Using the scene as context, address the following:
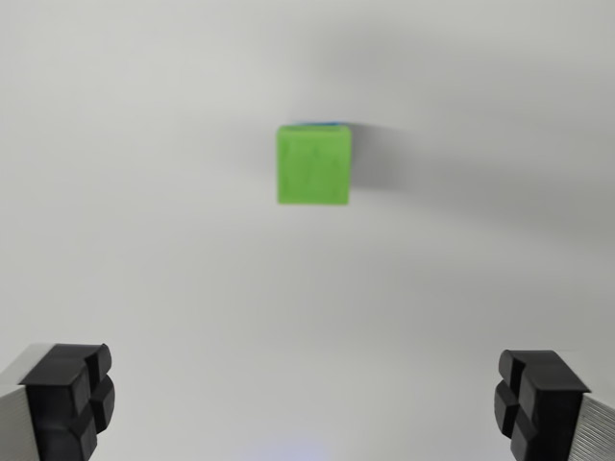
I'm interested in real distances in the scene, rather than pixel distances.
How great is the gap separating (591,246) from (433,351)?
18.8cm

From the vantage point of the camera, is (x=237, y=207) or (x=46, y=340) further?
(x=46, y=340)

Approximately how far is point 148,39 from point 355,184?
0.226 meters

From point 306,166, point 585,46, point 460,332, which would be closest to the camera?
point 306,166

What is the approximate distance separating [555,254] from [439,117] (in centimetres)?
18.1

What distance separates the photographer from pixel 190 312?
508 millimetres

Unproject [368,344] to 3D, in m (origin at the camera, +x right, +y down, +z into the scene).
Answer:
(0.056, 0.119, 0.515)

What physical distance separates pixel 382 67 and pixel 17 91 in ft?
1.092

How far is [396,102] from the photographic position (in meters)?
0.446

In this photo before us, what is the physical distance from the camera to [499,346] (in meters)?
0.514

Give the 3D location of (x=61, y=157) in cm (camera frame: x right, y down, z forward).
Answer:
(-24.0, -7.0, 46.4)

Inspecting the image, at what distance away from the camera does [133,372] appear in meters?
0.528

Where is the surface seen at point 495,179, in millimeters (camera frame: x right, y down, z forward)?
(171, -50, 464)

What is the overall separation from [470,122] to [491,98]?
1.07 inches

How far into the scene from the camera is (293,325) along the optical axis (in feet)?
1.674

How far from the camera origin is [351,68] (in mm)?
438

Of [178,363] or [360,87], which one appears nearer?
[360,87]

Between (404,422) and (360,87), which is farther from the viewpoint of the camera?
(404,422)

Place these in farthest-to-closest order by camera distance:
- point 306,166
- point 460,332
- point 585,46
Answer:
point 460,332
point 585,46
point 306,166

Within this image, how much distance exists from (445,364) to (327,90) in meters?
0.309

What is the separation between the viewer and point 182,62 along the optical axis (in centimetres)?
43.9

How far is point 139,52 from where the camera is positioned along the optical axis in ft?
1.433

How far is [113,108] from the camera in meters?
0.451
